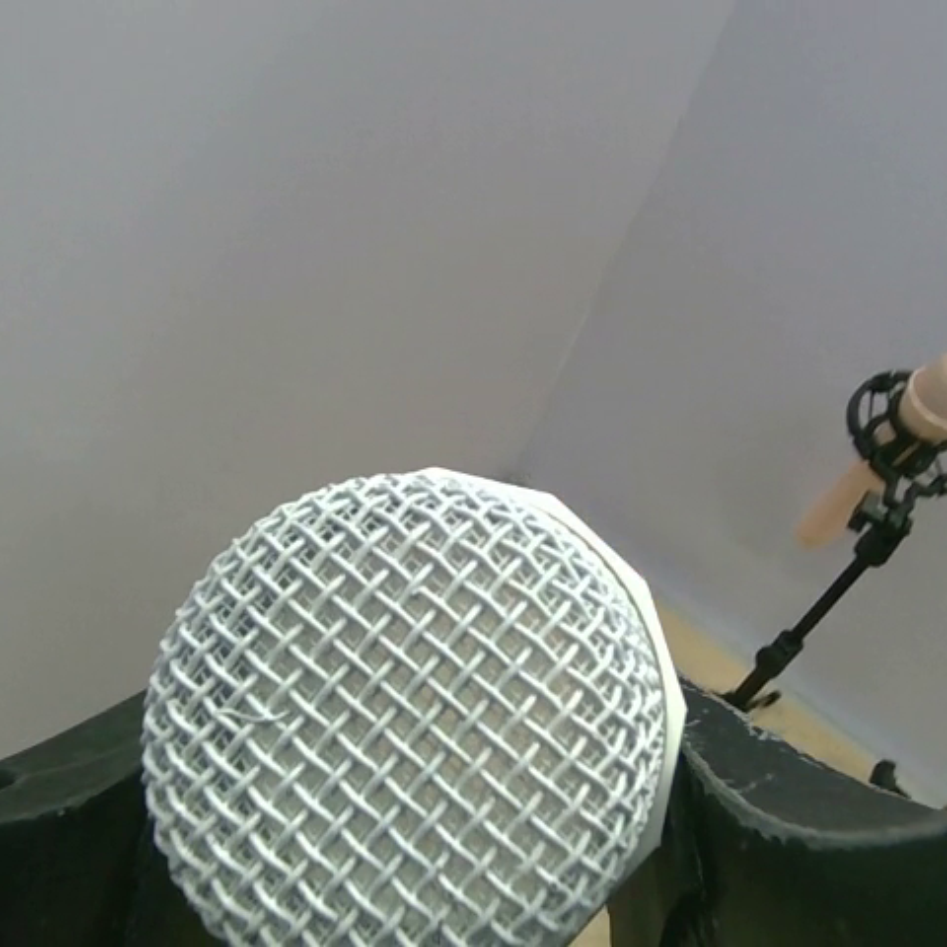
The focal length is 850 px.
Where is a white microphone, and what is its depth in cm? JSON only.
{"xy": [413, 719], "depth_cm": 7.5}
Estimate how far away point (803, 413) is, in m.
0.70
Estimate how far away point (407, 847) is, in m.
0.07
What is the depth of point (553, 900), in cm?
7.2
